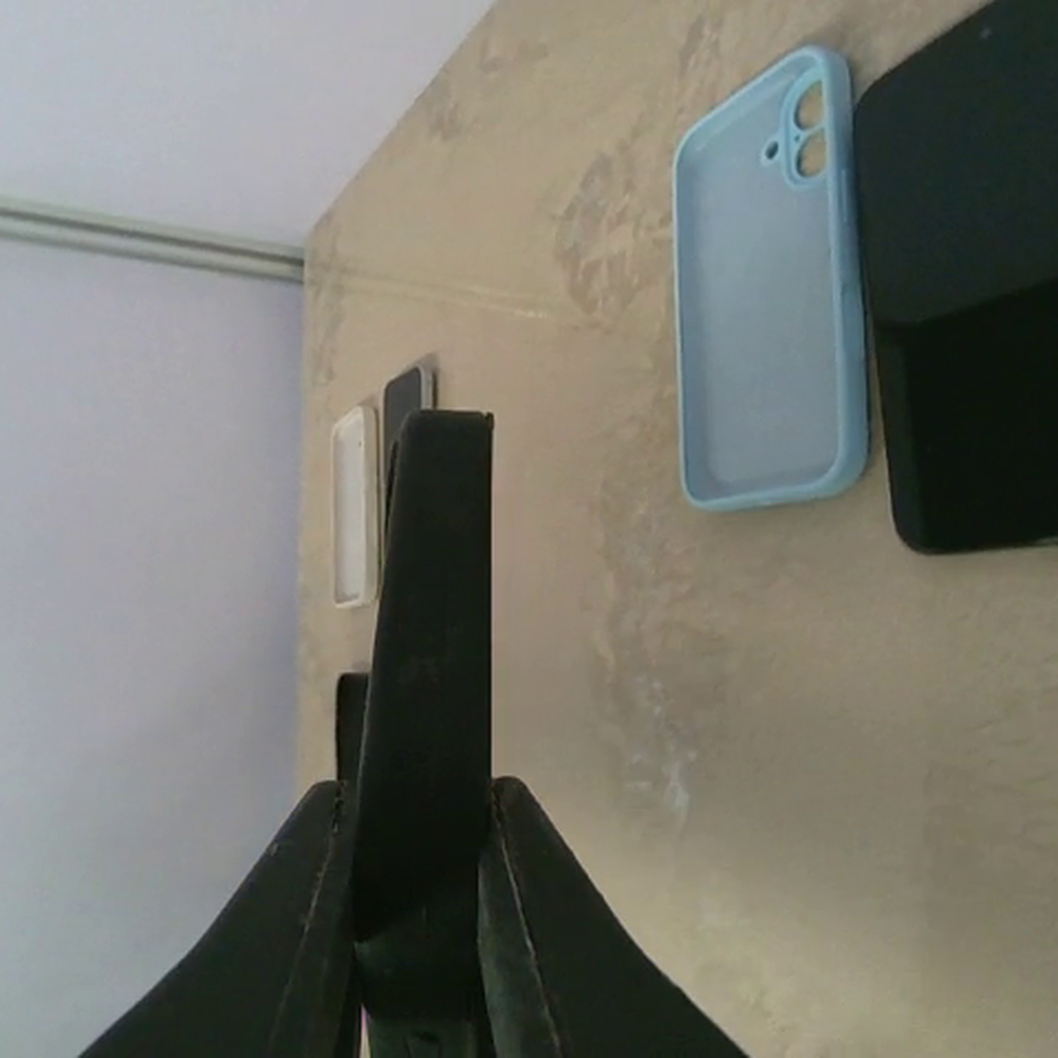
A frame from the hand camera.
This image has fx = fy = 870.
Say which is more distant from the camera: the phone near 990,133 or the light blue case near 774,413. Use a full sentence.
Of the two, the phone near 990,133 and the light blue case near 774,413, the farther is the light blue case.

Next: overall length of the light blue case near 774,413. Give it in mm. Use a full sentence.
Lengthwise, the light blue case near 774,413 comes in at around 154 mm.

